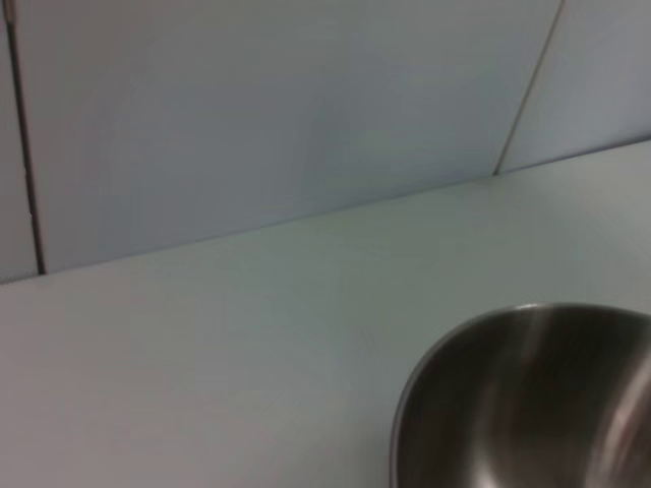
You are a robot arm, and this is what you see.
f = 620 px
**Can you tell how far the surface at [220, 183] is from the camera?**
~420 millimeters

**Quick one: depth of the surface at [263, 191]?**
~444 millimeters

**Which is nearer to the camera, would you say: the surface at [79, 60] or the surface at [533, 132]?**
The surface at [79, 60]

